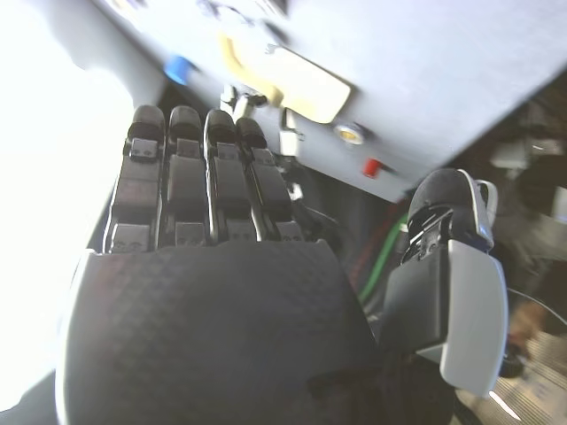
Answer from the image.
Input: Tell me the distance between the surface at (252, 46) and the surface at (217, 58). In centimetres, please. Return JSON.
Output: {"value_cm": 10.8}
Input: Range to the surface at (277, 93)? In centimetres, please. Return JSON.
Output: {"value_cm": 47.1}
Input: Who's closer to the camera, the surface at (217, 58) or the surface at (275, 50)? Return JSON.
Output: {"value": "surface at (275, 50)"}
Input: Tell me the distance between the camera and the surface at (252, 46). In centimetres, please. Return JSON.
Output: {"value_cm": 37.6}
